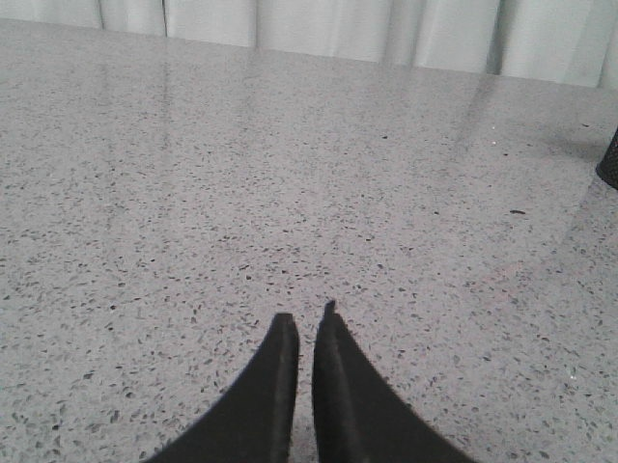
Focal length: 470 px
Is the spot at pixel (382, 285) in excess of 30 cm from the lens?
Nope.

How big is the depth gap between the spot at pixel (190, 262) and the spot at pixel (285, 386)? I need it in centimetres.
14.3 cm.

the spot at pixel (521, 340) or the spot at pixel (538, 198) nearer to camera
The spot at pixel (521, 340).

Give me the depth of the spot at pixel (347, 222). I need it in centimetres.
26.9 cm.

